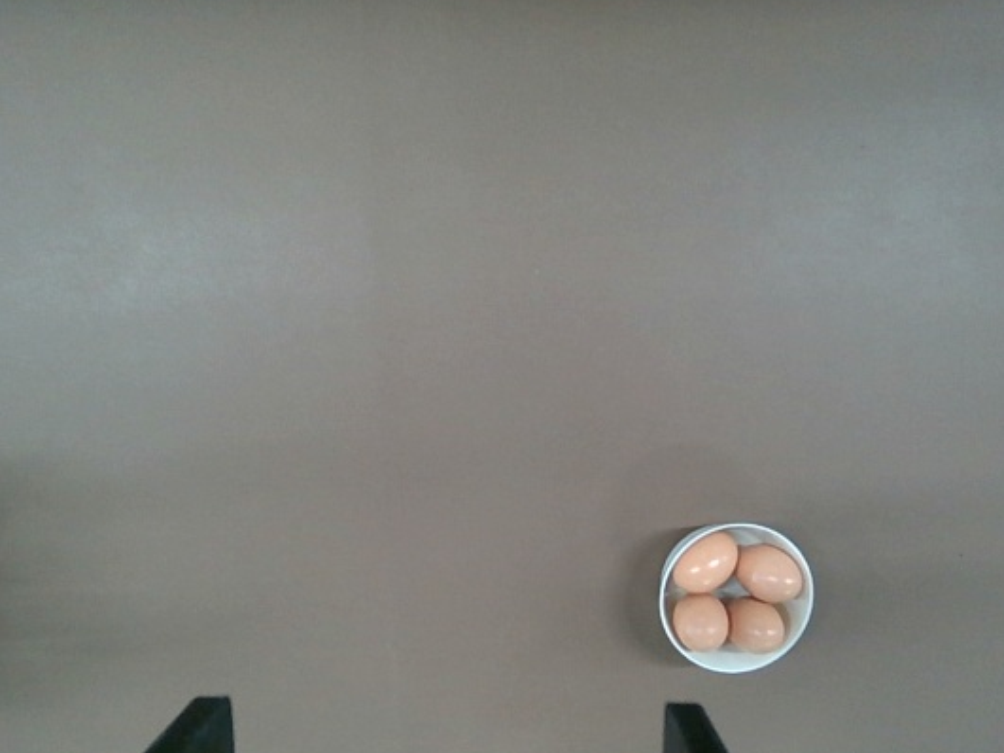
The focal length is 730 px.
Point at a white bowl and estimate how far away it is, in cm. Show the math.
Position in the image: (732, 661)
Opposite edges: (658, 597), (812, 597)
Span in pixels = 812 − 658 = 154 px
Actual span ≈ 12.2 cm
Distance from the camera = focal length × actual span / span in pixels = 730 × 12.2 / 154 = 57.8 cm
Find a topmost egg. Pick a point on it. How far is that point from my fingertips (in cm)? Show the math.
Where the fingertips would meet: pixel (455, 717), depth ≈ 16.4 cm
Topmost egg: pixel (708, 562), depth ≈ 56.2 cm
Forward = object depth − fingertip depth = 56.2 − 16.4 = 39.8 cm
Right of the fingertips ≈ 16.7 cm
Down from the fingertips ≈ 2.6 cm
Total distance = √(forward² + right² + down²) = √(39.8² + 16.7² + 2.6²) = 43.2 cm
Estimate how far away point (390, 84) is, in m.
0.544
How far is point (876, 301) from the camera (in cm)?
57.6
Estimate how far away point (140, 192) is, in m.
0.551
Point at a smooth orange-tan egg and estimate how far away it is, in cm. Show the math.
Position in the image: (698, 617)
Opposite edges: (701, 595), (701, 651)
Span in pixels = 651 − 595 = 56 px
Actual span ≈ 4.3 cm
Distance from the camera = focal length × actual span / span in pixels = 730 × 4.3 / 56 = 56.1 cm
